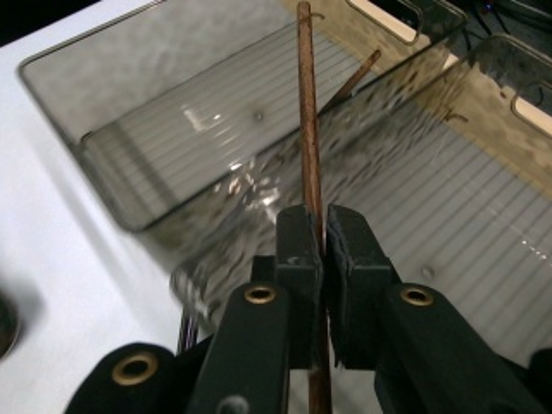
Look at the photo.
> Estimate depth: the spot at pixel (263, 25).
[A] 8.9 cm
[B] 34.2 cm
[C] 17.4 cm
B
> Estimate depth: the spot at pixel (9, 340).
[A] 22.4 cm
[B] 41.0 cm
A
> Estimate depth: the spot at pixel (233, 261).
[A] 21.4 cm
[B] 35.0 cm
A
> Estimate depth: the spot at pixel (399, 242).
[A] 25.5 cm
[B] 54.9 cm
A
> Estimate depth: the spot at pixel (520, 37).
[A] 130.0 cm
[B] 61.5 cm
A
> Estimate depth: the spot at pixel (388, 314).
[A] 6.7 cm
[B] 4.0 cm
A
